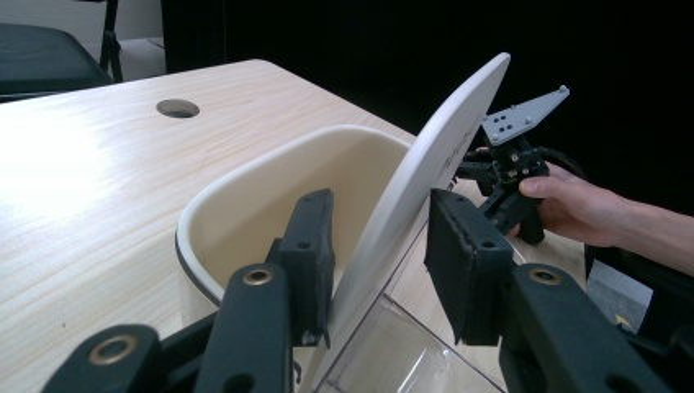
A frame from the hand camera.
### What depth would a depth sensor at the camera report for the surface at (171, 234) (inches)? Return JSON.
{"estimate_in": 11.6}

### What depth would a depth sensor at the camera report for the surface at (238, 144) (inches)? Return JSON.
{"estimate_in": 16.6}

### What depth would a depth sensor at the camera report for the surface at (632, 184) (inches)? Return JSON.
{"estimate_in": 31.2}

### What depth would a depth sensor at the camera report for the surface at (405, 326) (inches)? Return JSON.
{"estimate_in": 11.3}

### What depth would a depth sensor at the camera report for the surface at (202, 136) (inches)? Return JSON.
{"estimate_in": 16.3}

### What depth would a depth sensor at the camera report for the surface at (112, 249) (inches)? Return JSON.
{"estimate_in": 10.6}

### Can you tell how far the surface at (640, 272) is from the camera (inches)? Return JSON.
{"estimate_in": 15.2}

